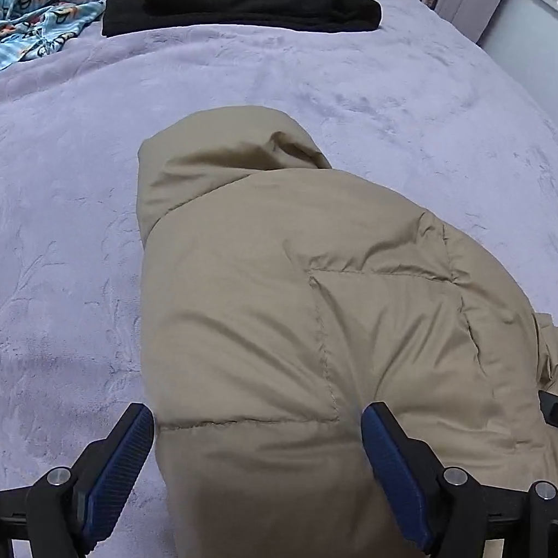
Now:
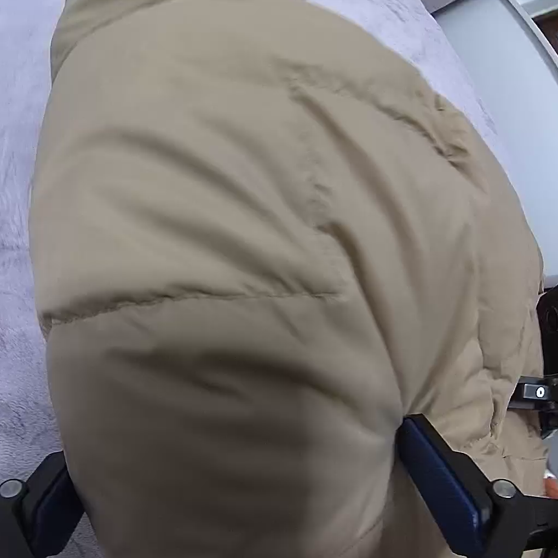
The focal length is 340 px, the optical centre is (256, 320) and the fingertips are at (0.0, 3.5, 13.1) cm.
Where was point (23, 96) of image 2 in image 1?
[117, 251]
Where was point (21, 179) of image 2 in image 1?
[127, 320]
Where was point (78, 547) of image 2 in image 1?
out of view
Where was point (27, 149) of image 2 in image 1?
[128, 297]
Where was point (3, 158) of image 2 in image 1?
[111, 303]
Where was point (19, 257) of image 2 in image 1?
[132, 377]
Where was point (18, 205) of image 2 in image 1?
[128, 339]
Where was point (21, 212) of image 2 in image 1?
[130, 344]
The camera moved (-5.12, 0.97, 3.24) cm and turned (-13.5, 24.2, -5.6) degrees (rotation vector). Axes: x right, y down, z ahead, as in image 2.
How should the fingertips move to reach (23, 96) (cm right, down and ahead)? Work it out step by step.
Same point in image 1: (117, 251)
Lens distortion: too large to triangulate
Depth by eye ≈ 12.0 cm
Right of the camera ≈ -12.6 cm
Down from the camera ≈ -12.1 cm
From the fingertips = (right, down, depth) - fingertips = (-12.6, -12.1, 12.0) - (0.0, 3.5, 13.1) = (-12.6, -15.6, -1.1) cm
Between the fingers? no
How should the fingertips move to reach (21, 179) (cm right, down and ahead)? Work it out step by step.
Same point in image 1: (127, 320)
Lens distortion: too large to triangulate
Depth by eye ≈ 12.3 cm
Right of the camera ≈ -11.2 cm
Down from the camera ≈ -6.7 cm
From the fingertips = (right, down, depth) - fingertips = (-11.2, -6.7, 12.3) - (0.0, 3.5, 13.1) = (-11.2, -10.2, -0.8) cm
Between the fingers? no
